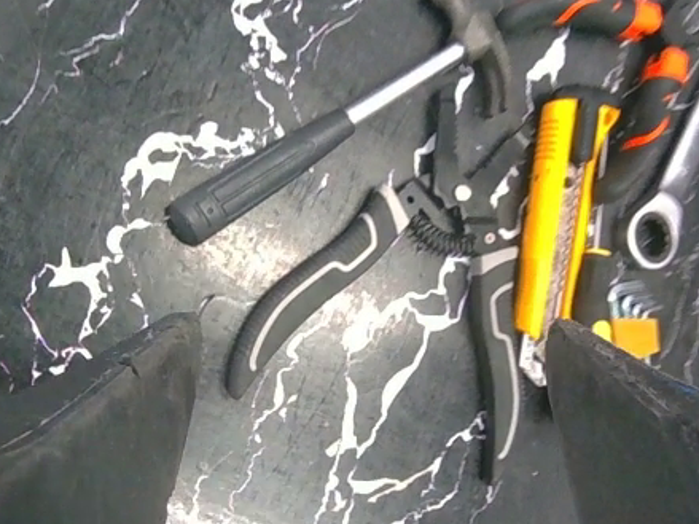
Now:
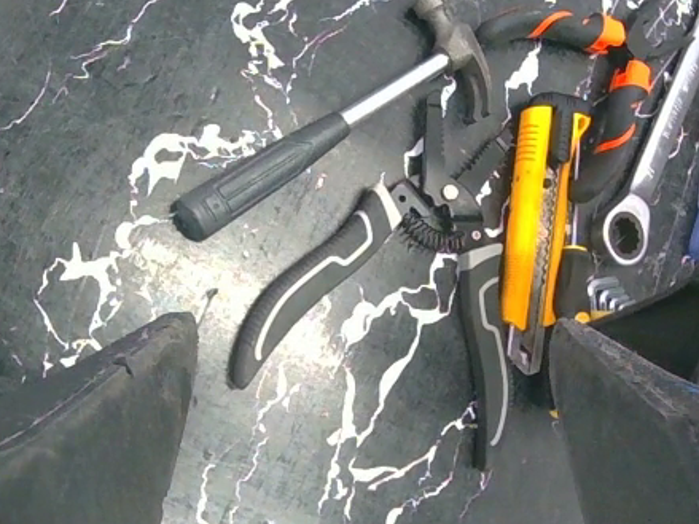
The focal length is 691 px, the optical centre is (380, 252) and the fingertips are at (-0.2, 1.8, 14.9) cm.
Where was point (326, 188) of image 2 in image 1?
[329, 188]
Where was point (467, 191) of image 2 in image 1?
[481, 191]
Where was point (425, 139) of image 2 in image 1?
[438, 136]
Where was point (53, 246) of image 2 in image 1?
[42, 251]
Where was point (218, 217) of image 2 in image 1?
[212, 222]
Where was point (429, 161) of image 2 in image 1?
[440, 160]
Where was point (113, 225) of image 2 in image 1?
[105, 229]
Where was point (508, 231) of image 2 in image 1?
[525, 234]
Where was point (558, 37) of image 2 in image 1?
[587, 23]
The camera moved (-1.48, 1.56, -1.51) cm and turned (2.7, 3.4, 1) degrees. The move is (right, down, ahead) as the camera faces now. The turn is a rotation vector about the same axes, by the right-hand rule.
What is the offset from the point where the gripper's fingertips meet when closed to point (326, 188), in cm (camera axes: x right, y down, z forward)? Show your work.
Match in image 1: (329, 188)
Lens distortion: small
With the camera's turn undone = (329, 188) rotated by (-2.7, -3.4, -1) degrees = (287, 222)
Shift in x = 287 - 326 = -39 px
Pixels from centre = 287 - 380 = -93 px
Depth = (focal length * move right - pixels from centre * move ahead) / shift = (691 * (-1.48) - (-93) * (-1.51)) / (-39) = (-1022.68 - 140.43) / (-39) = -1163.11 / (-39) = 29.8 cm
Right of the camera = (x - centre x) * depth / focal length = (326 - 380) * 29.8 / 691 = -2.3 cm
Down from the camera = (y - centre y) * depth / focal length = (188 - 252) * 29.8 / 691 = -2.8 cm
From the fingertips = (right, down, depth) - fingertips = (-2.3, -2.8, 29.8) - (-0.2, 1.8, 14.9) = (-2.1, -4.6, 14.9) cm
Would closing now pinch that exact spot? no
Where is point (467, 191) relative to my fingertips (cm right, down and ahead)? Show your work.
Match in image 1: (481, 191)
Lens distortion: small
With the camera's turn undone = (481, 191) rotated by (-2.7, -3.4, -1) degrees = (438, 223)
Shift in y = 223 - 191 = 32 px
Pixels from centre = 223 - 252 = -29 px
Depth = (focal length * move down - pixels from centre * move ahead) / shift = (691 * 1.56 - (-29) * (-1.51)) / 32 = (1077.96 - 43.79) / 32 = 1034.17 / 32 = 32.3 cm
Right of the camera = (x - centre x) * depth / focal length = (467 - 380) * 32.3 / 691 = 4.1 cm
Down from the camera = (y - centre y) * depth / focal length = (191 - 252) * 32.3 / 691 = -2.9 cm
From the fingertips = (right, down, depth) - fingertips = (4.1, -2.9, 32.3) - (-0.2, 1.8, 14.9) = (4.3, -4.7, 17.4) cm
Would closing now pinch that exact spot? no
